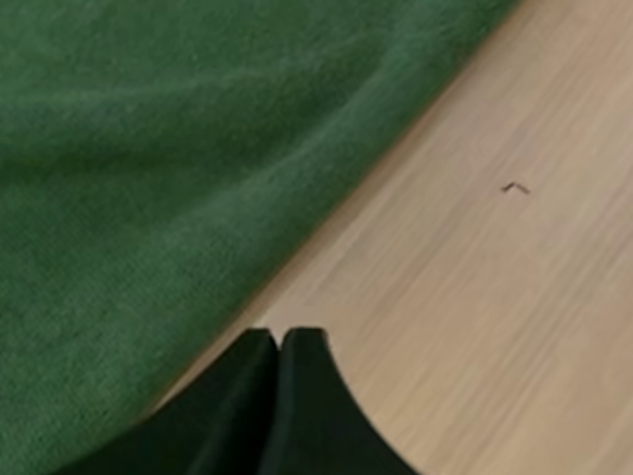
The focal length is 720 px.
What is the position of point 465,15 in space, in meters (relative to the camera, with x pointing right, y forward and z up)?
(0.056, 0.264, 0.084)

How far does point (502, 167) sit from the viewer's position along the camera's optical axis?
0.255m

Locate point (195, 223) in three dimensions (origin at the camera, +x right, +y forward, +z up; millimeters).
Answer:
(-42, 260, 5)

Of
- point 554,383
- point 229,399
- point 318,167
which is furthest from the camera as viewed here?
point 318,167

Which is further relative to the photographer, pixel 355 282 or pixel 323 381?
pixel 355 282

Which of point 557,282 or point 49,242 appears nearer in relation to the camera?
point 557,282

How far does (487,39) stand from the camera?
0.873 feet

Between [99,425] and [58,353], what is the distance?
2.9 cm

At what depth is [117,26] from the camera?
0.286 metres

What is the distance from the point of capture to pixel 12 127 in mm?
279

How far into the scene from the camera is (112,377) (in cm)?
25.1

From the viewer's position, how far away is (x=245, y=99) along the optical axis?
268mm

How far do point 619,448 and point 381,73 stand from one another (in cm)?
15.1

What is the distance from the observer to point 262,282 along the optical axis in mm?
254

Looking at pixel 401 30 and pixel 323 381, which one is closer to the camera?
pixel 323 381

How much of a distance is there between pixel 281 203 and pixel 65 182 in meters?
0.082

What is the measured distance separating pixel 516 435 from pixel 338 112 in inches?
4.98

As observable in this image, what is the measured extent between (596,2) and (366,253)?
0.434 feet

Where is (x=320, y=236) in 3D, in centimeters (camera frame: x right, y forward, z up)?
(0.2, 25.9, 0.1)

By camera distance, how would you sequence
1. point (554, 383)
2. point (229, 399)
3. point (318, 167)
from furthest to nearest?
point (318, 167) > point (554, 383) > point (229, 399)

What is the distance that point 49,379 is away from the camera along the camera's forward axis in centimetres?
25.4

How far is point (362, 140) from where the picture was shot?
0.847 ft
